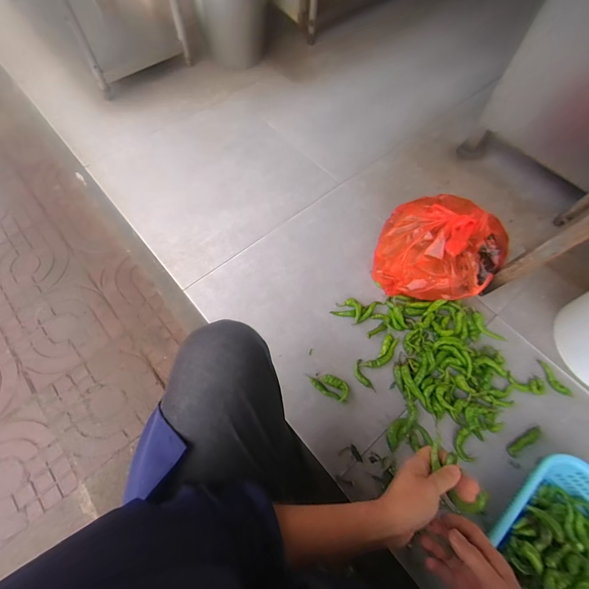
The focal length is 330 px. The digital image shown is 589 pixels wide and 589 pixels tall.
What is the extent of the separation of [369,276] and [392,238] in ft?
0.366

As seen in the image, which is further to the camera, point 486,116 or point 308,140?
point 308,140

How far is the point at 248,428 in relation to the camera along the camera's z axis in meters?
0.398

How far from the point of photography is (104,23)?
142.1cm

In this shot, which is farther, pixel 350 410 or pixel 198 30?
pixel 198 30

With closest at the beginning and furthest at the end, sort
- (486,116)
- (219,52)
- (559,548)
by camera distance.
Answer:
1. (559,548)
2. (486,116)
3. (219,52)

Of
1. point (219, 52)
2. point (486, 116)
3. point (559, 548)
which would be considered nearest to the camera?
point (559, 548)

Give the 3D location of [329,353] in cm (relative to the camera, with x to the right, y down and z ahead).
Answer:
(8.5, 14.4, 79.7)

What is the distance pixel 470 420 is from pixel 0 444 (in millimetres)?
1043

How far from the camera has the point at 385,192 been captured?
3.143 feet

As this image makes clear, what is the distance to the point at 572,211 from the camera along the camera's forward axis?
76.2 centimetres

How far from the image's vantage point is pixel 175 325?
2.872 feet

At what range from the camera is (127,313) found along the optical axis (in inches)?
35.03

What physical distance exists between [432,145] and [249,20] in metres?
0.727

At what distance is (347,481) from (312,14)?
1451mm

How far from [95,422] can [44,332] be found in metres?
0.295

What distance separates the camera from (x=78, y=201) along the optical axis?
3.347ft

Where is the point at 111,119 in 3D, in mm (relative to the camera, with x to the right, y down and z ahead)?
(-622, -595, 1108)

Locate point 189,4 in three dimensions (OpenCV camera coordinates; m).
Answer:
(-0.344, -0.954, 1.074)

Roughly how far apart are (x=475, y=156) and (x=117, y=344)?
116.0 centimetres

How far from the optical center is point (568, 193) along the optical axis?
2.540 feet

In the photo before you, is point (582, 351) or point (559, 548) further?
point (582, 351)

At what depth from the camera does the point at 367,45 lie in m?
1.372
